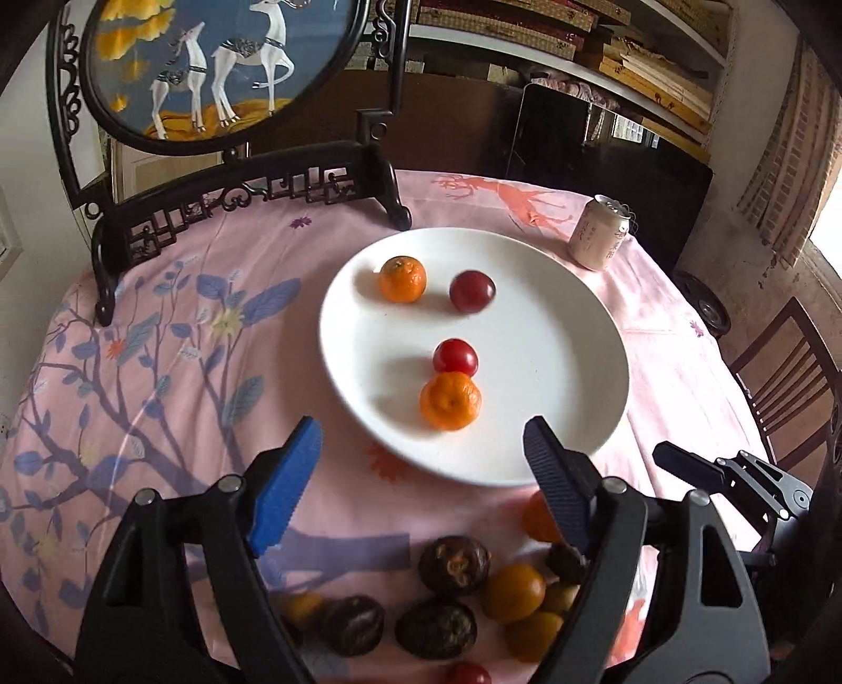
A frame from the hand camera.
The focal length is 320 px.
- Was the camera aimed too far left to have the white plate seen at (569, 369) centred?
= yes
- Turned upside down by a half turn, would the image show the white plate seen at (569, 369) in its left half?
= yes
